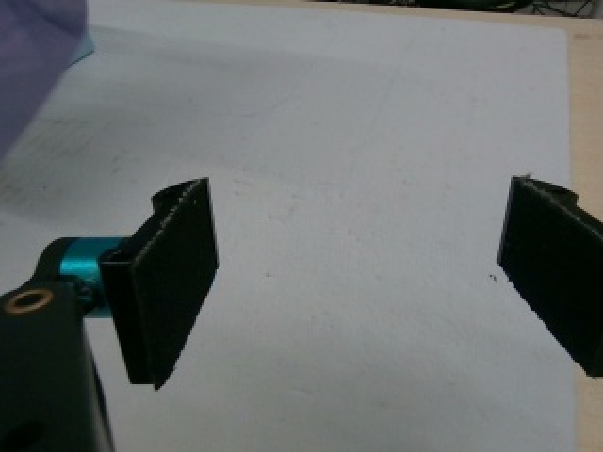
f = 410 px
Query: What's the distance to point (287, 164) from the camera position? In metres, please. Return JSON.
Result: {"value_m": 0.259}
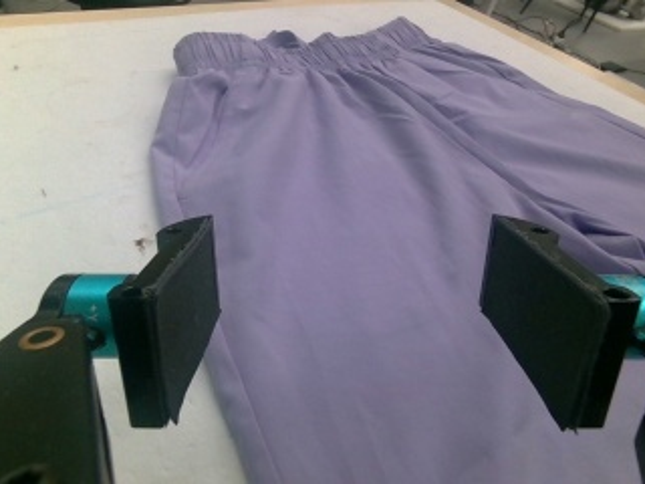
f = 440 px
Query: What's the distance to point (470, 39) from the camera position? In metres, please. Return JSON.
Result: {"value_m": 0.485}
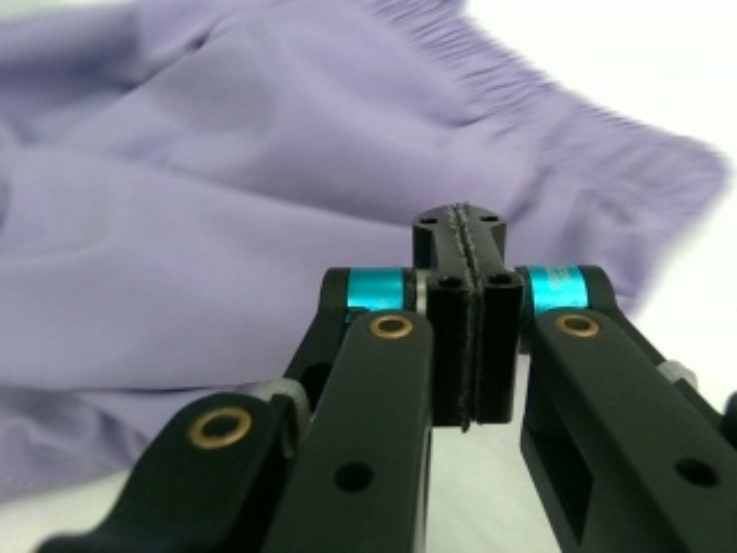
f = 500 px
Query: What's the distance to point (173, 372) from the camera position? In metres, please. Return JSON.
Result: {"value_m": 0.135}
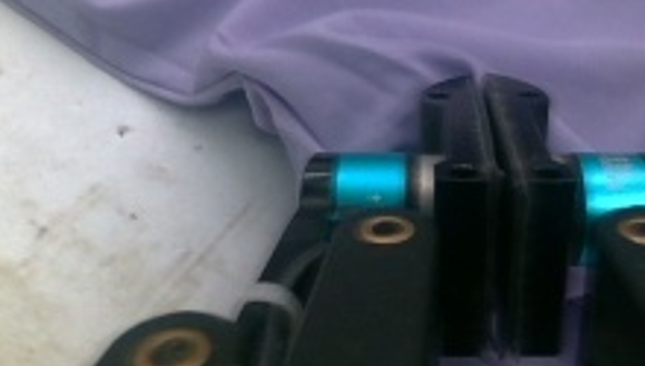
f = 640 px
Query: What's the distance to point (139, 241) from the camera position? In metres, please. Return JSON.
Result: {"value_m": 0.133}
